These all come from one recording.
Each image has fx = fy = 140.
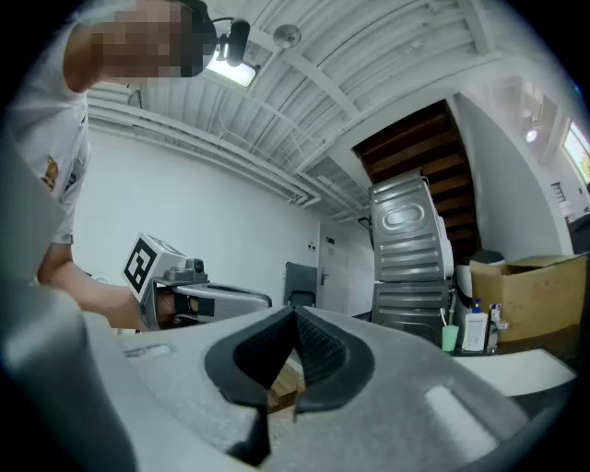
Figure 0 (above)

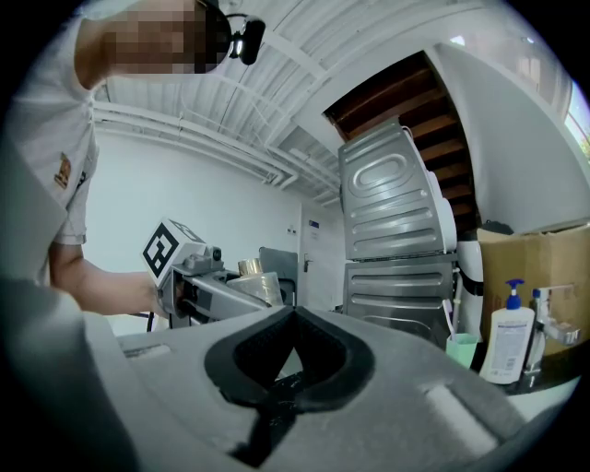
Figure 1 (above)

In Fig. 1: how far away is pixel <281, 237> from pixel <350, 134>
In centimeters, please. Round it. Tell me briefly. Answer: The Euclidean distance from pixel <350, 134> to pixel <281, 237> measures 177 cm.
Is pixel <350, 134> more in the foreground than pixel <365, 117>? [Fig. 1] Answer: no
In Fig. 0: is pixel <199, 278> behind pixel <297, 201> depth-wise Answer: no
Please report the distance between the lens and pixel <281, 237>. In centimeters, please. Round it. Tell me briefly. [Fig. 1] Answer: In camera coordinates, pixel <281, 237> has a depth of 227 cm.
